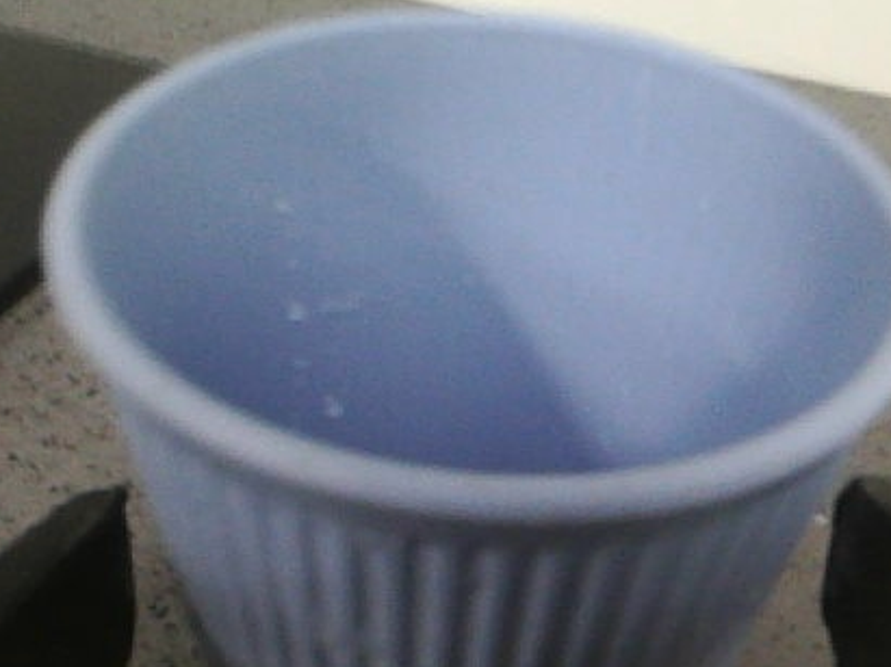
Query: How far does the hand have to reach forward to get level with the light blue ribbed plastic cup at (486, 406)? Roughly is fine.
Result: Still 0.03 m.
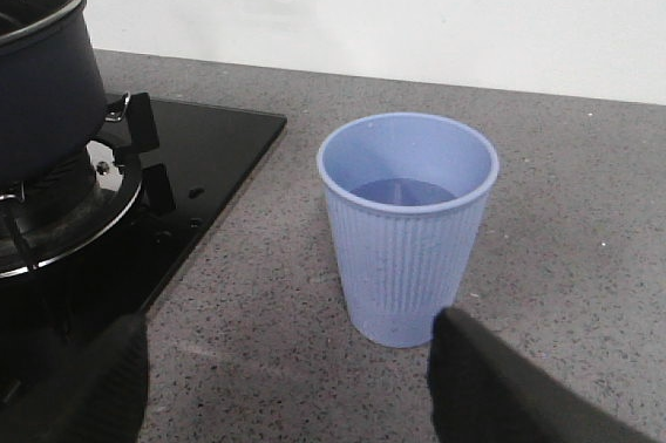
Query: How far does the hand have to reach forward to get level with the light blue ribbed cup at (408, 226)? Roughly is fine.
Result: Still 0.12 m.
